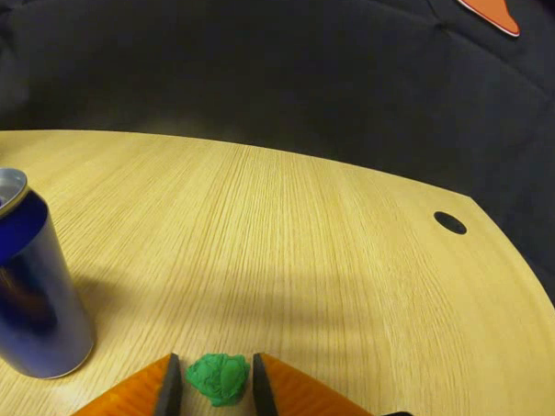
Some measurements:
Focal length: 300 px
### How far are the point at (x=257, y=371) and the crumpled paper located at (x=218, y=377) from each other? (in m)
It comes to 0.020 m.

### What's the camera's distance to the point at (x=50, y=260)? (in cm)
I'd estimate 8.7 cm.

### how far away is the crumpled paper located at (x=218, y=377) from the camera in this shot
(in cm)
Roughly 11.8 cm from the viewpoint.

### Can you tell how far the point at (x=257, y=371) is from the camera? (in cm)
It's about 12.3 cm away.

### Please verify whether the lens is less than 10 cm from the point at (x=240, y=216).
Nope.

